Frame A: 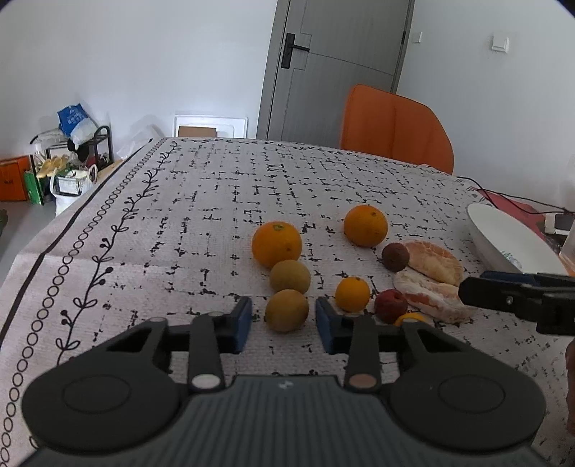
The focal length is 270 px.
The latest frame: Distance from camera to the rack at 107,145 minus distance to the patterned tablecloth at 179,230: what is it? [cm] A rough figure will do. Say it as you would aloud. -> one hundred nineteen centimetres
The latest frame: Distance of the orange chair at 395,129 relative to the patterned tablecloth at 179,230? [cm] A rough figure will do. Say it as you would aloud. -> eighty-one centimetres
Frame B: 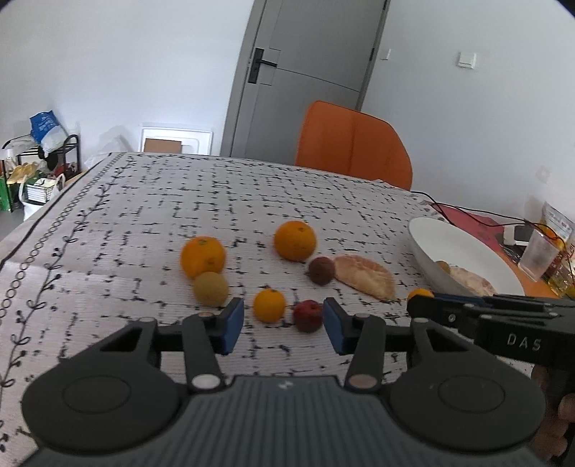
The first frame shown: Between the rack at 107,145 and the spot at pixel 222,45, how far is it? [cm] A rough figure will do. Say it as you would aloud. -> ninety-eight centimetres
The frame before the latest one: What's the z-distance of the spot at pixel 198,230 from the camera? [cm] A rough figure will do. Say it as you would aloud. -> twenty-two centimetres
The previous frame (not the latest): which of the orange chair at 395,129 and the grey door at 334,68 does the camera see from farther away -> the grey door
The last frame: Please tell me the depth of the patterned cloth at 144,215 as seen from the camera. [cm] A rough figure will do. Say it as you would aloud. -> twenty-six centimetres
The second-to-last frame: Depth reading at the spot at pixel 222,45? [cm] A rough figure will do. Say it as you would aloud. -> one hundred twenty-three centimetres
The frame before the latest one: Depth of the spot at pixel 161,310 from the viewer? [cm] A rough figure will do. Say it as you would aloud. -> fifteen centimetres
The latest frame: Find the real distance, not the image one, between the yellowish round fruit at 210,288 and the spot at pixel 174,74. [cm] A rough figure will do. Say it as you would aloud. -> one hundred sixty-two centimetres
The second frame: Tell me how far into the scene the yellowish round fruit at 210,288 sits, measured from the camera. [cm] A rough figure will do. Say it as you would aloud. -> eighteen centimetres
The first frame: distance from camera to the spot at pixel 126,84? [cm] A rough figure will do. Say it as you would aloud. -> one hundred twenty-five centimetres
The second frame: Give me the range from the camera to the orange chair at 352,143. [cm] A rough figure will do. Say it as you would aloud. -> eighty-four centimetres
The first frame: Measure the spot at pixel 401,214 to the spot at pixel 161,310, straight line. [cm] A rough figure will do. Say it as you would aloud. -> twenty-nine centimetres
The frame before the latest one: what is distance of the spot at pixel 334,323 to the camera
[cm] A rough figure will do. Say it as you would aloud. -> ten centimetres
